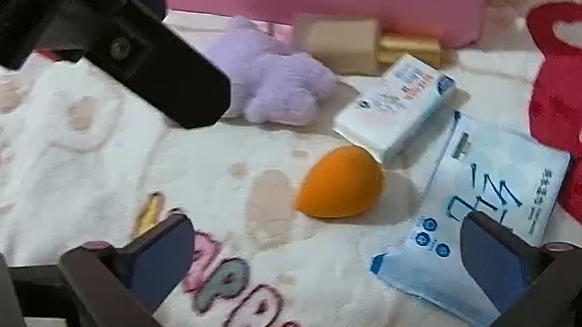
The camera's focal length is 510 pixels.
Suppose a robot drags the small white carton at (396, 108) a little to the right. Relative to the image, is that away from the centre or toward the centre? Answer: Away from the centre.
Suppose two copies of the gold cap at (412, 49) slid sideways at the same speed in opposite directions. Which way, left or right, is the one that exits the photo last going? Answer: Left.
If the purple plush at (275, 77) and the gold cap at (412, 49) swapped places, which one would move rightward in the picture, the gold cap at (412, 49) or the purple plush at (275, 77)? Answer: The purple plush.
